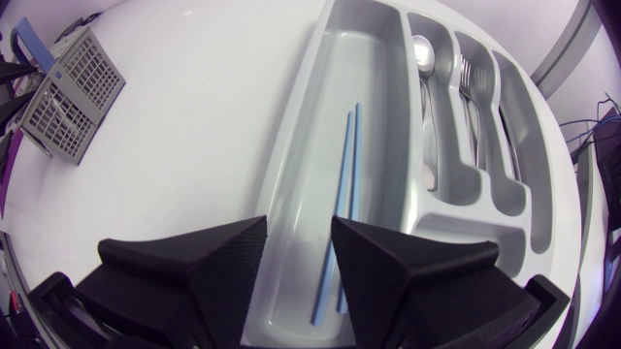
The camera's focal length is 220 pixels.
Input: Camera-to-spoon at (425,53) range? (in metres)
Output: I'd estimate 0.210 m.
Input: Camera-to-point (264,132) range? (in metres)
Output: I'd estimate 0.191 m.
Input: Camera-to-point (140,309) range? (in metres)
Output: I'd estimate 0.035 m.
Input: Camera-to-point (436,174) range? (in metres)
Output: I'd estimate 0.170 m.
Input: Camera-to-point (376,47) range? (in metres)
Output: I'd estimate 0.237 m.
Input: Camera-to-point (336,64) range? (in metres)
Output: I'd estimate 0.222 m.
